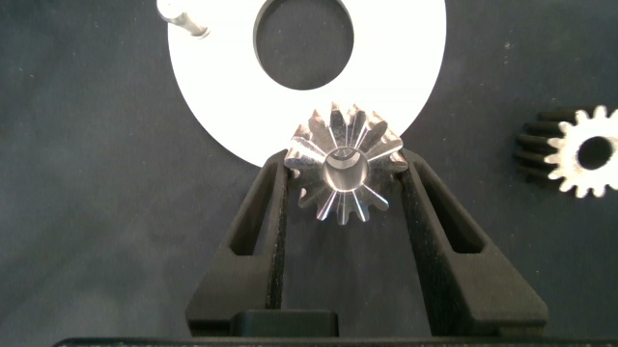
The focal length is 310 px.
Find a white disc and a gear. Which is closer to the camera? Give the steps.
White disc: at (249, 111), depth ≈ 16.3 cm
Gear: at (344, 158), depth ≈ 10.8 cm
Compare the depths: 10.8 < 16.3
Answer: gear
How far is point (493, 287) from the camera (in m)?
0.068
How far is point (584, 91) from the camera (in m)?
0.156
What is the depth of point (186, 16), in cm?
13.6
